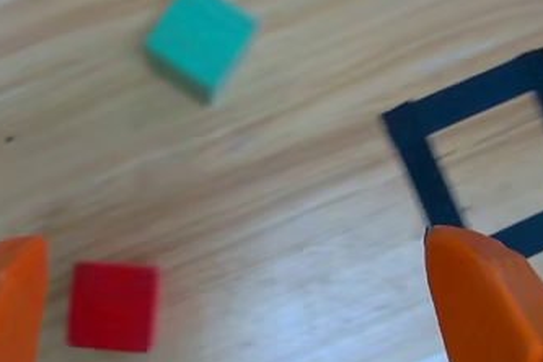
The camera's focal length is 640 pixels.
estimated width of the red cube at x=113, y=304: 4 cm.
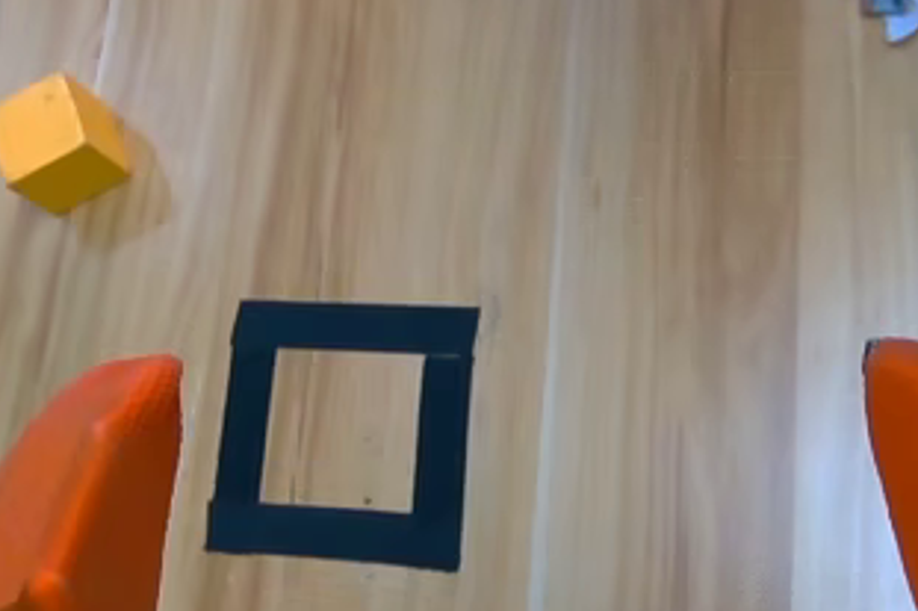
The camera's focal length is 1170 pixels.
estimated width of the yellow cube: 6 cm.
